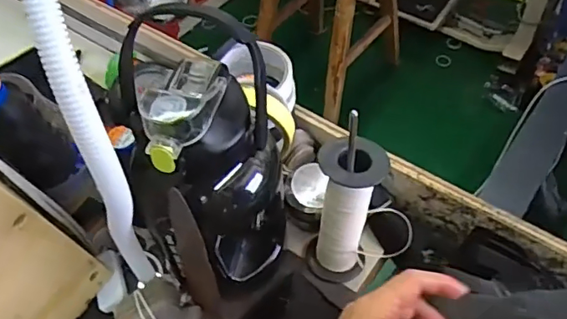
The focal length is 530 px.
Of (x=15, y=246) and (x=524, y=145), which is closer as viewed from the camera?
(x=15, y=246)

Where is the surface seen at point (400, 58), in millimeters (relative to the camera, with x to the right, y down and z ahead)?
(419, -365, 1902)

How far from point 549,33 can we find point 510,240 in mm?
1466

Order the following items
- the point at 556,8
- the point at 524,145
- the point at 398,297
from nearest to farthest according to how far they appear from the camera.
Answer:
1. the point at 398,297
2. the point at 524,145
3. the point at 556,8

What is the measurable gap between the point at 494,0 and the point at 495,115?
573 mm

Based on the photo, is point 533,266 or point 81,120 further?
point 533,266

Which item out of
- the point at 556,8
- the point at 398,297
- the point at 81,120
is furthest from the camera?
the point at 556,8

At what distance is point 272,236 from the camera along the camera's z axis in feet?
1.672

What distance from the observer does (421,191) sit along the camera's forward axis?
52.7 centimetres

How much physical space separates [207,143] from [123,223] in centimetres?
8.0

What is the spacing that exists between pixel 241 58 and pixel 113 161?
34.0 centimetres

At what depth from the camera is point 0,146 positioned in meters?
0.408

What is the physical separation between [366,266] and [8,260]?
0.326 meters

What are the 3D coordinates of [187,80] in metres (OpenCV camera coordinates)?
(-0.071, -0.059, 0.395)

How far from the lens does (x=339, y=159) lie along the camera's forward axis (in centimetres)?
44.3

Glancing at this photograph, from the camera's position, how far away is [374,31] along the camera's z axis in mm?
1649

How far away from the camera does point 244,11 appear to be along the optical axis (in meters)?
2.280

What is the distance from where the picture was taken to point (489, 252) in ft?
1.708

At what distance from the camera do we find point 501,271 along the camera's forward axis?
516mm

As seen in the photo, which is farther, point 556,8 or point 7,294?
point 556,8

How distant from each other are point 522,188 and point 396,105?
0.520 m

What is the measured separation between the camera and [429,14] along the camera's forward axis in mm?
1925

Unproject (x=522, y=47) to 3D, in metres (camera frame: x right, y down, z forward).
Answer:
(0.758, -0.357, 1.684)
